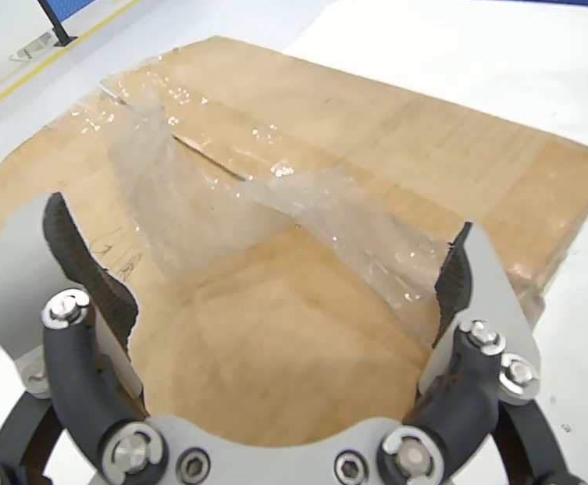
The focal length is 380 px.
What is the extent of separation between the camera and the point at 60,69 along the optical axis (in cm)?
224.5

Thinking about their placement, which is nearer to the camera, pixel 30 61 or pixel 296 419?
pixel 296 419

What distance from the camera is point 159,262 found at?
0.174 m

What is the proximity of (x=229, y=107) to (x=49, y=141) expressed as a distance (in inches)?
5.42

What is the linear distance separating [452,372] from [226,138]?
17.5 cm

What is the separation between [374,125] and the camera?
208mm

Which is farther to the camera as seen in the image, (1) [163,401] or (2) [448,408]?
(1) [163,401]

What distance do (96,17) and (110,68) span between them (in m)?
0.937

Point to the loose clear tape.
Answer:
[222,178]

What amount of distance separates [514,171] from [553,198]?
2.0 cm

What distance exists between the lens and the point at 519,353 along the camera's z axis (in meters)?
0.088

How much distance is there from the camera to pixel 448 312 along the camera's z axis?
0.101 metres

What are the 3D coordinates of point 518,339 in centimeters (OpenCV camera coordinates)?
(5.1, 2.2, 9.0)

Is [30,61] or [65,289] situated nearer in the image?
[65,289]

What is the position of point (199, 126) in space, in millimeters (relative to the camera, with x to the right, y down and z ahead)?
(-59, -72, 225)

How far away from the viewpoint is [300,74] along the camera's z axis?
0.255m

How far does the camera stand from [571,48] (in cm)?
48.2

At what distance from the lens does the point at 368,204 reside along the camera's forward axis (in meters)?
0.170
